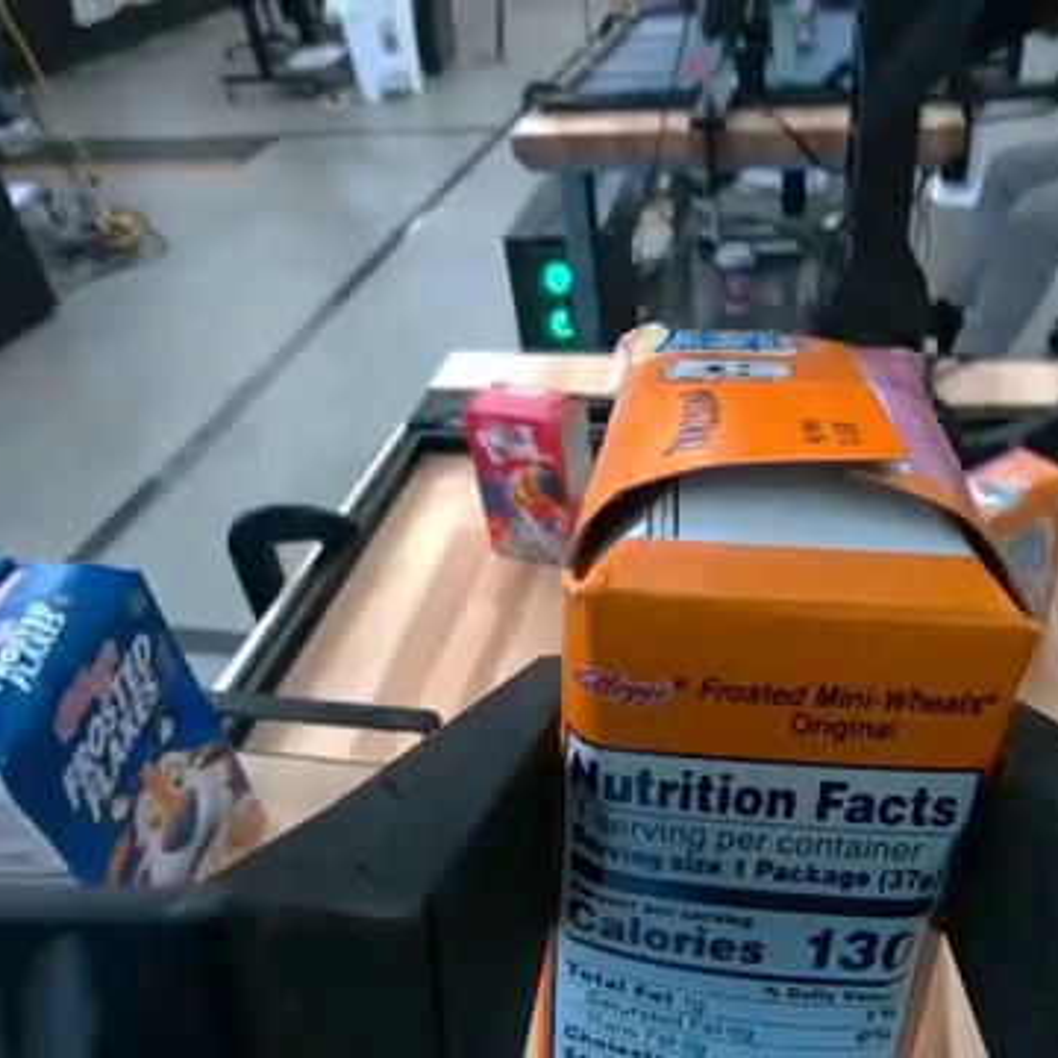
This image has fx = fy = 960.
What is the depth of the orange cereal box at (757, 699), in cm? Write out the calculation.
Real size ≈ 3.7 cm
Edge pixels: (561, 689), (1010, 714)
Size in pixels = √((1010 − 561)² + (714 − 689)²) = 450 px
Distance = focal length × real size ÷ size in pixels = 960 × 3.7 ÷ 450 = 7.9 cm
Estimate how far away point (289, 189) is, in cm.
443.4
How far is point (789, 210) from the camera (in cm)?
302.3
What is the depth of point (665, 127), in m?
1.658
